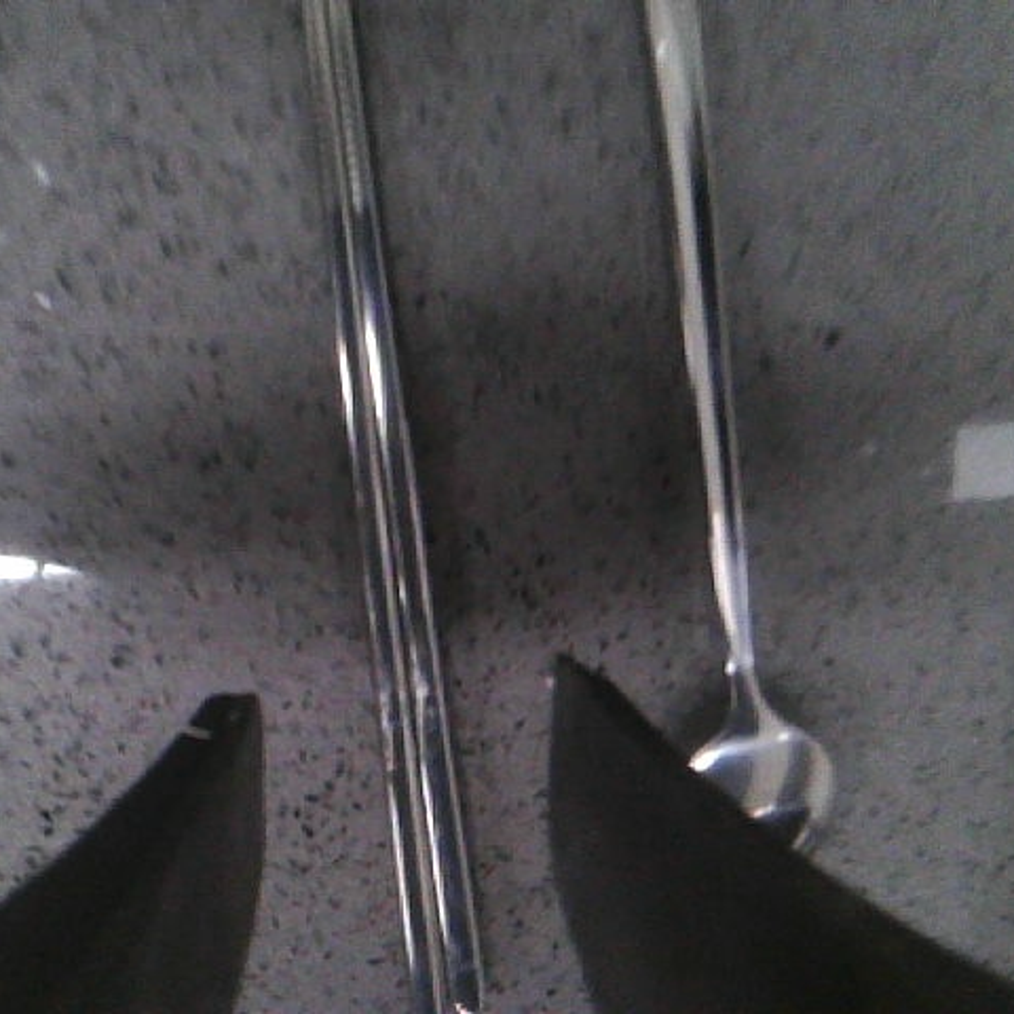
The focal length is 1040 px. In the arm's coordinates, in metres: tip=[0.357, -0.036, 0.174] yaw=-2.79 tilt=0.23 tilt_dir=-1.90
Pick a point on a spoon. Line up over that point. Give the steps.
Spoon: at (763, 759)
Spot straight below the gripper: (363, 609)
Gap right in the picture: about 0.074 m
Gap up in the picture: about -0.034 m
Picture right, in the arm's axes = (cos(yaw), sin(yaw)) = (cos(-2.79), sin(-2.79)) = (-0.939, -0.344)
Picture up, in the arm's axes = (-sin(yaw), cos(yaw)) = (0.344, -0.939)
Move = gap right * picture right + gap up * picture up = 0.074 * (-0.939, -0.344) + (-0.034) * (0.344, -0.939) = (-0.081, 0.006) m
New position = tip + move = (0.357, -0.036) + (-0.081, 0.006) = (0.276, -0.030) m
Distance to move = sqrt((-0.081)^2 + 0.006^2) = 0.081 m
Lined up to begin with (within 0.02 m)? 0.081 >= 0.02, so no
